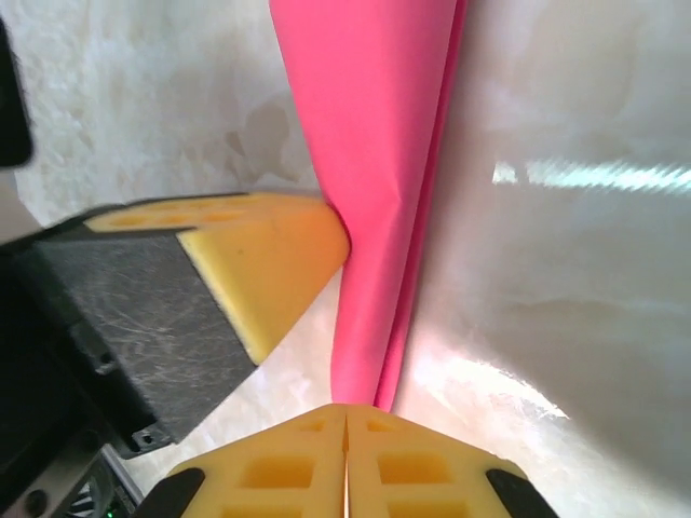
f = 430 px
I want to know how far the surface at column 584, row 210 is from the camera. Answer: Around 8.2 cm
I want to know how far the sheet located at column 367, row 162 is from the camera. Answer: Around 9.4 cm
I want to know how far the surface at column 103, row 273 is from the camera. Answer: Around 8.8 cm
I want to know how far the surface at column 192, row 367 is from the camera. Answer: Around 9.0 cm
